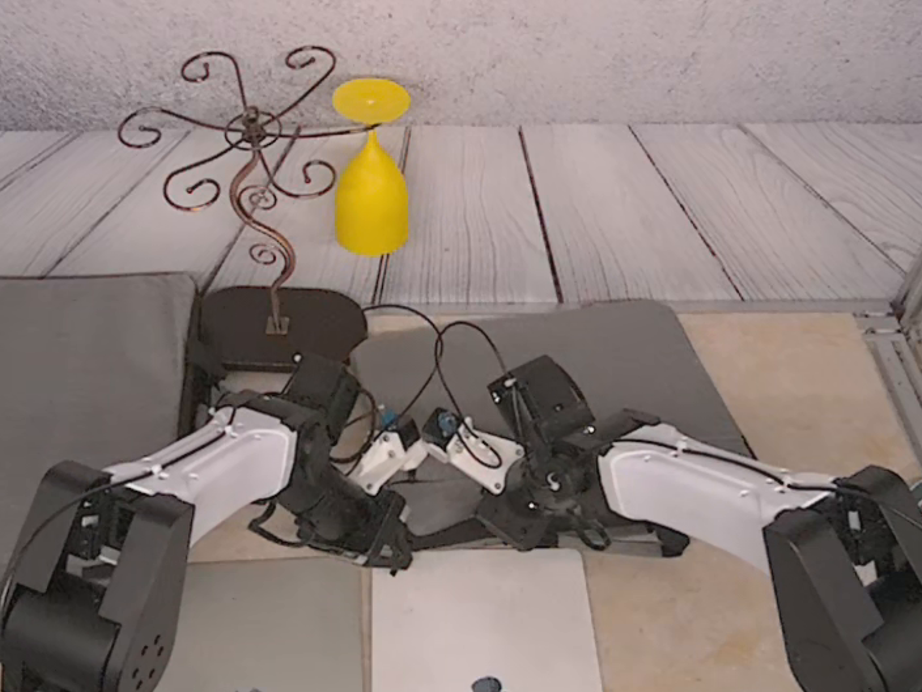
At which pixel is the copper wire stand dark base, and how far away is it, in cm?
(279, 325), 119.2 cm
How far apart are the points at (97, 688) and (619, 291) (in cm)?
89.1
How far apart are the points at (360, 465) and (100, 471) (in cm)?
34.9
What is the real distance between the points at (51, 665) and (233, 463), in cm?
18.2
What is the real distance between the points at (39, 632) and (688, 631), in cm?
63.8
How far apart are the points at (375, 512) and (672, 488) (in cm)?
30.2
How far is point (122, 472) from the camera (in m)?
0.60
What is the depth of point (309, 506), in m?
0.85
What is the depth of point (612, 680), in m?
0.92
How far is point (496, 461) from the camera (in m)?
0.90
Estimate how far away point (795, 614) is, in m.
0.56
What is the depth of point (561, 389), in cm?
82.1
